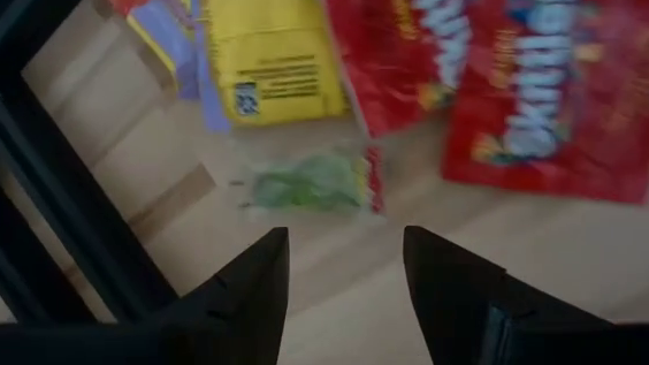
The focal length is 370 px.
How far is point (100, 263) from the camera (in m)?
0.17
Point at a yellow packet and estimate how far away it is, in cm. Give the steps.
Pixel: (273, 61)
Edges: (211, 50), (327, 34)
Span in pixels = √((327 − 211)² + (50 − 34)²) = 117 px
Actual span ≈ 4.6 cm
Depth = focal length × actual span ÷ span in pixels = 370 × 4.6 ÷ 117 = 14.5 cm
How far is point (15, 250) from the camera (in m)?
0.19
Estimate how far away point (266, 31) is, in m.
0.14
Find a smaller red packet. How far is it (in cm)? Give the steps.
Pixel: (395, 8)
Edges: (340, 55), (467, 18)
Span in pixels = √((467 − 340)² + (55 − 18)²) = 132 px
Actual span ≈ 4.4 cm
Depth = focal length × actual span ÷ span in pixels = 370 × 4.4 ÷ 132 = 12.3 cm
